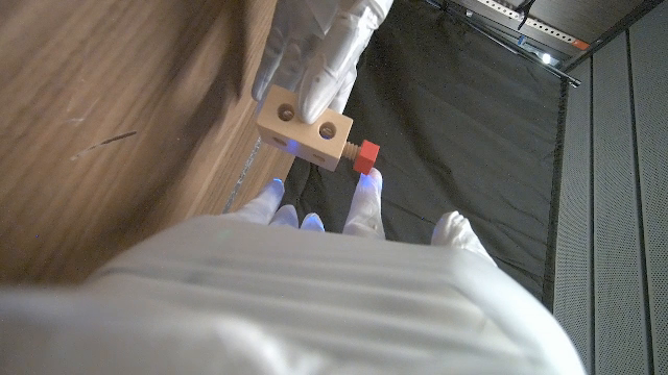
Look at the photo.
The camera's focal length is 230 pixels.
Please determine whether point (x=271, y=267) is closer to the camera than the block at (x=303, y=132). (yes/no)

Yes

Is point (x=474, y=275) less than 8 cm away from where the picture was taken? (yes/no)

Yes

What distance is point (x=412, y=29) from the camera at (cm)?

82.7

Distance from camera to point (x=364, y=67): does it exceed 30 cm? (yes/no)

Yes

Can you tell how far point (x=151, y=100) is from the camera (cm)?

15.5

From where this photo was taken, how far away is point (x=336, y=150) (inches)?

6.2

